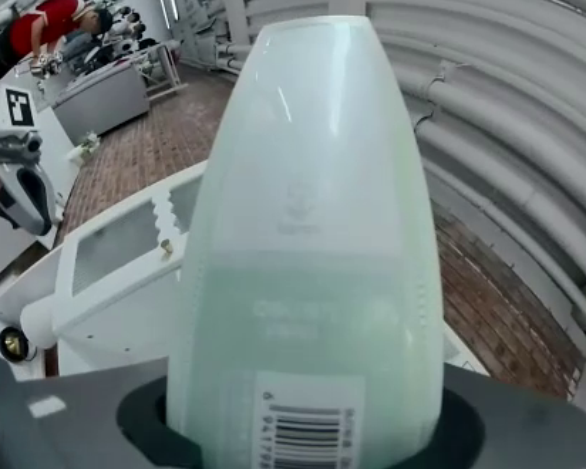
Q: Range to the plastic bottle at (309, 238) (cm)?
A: 6.7 centimetres
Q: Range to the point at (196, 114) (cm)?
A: 167.4 centimetres
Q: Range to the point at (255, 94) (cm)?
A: 8.9 centimetres
